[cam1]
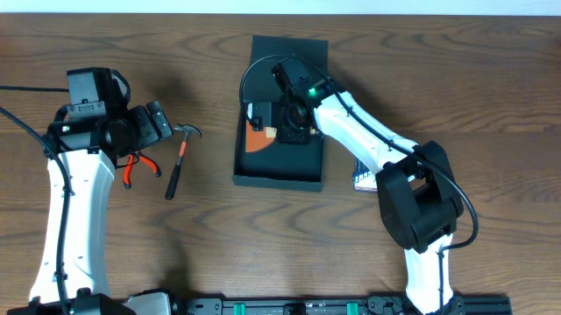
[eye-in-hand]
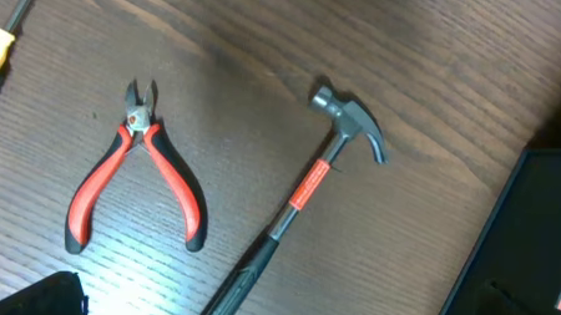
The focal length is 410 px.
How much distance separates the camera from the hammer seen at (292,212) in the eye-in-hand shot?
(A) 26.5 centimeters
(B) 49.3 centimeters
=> (A) 26.5 centimeters
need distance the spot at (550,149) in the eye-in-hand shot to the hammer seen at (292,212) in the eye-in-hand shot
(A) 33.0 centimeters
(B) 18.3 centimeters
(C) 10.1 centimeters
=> (B) 18.3 centimeters
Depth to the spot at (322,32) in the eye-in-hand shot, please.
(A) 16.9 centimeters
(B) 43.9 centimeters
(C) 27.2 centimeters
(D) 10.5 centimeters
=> (C) 27.2 centimeters
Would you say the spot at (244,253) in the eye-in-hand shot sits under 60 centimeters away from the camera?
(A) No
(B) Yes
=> (B) Yes
